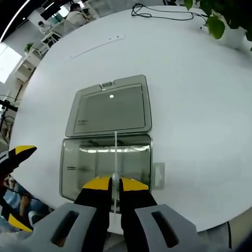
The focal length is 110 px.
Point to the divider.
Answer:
(115,152)

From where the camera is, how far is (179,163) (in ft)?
0.529

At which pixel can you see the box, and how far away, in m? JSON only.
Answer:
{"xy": [81, 160], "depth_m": 0.212}

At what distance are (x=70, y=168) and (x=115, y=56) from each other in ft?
1.066

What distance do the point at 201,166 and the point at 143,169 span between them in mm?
104

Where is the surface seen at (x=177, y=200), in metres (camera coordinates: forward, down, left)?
(0.141, 0.122, -0.089)

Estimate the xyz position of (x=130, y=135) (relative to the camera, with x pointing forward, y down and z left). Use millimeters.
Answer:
(158, 13, -6)

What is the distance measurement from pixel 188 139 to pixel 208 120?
0.189 feet

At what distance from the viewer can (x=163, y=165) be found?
0.437 ft

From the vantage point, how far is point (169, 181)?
156mm

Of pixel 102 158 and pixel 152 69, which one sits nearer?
pixel 102 158

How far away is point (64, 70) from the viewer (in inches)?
14.47

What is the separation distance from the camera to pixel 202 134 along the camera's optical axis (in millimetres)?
163

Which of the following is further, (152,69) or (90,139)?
(152,69)

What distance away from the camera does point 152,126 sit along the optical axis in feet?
0.639

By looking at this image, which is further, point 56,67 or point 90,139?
point 56,67

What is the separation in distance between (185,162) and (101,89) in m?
0.217

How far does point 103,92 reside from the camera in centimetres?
22.5

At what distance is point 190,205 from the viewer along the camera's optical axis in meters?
0.129
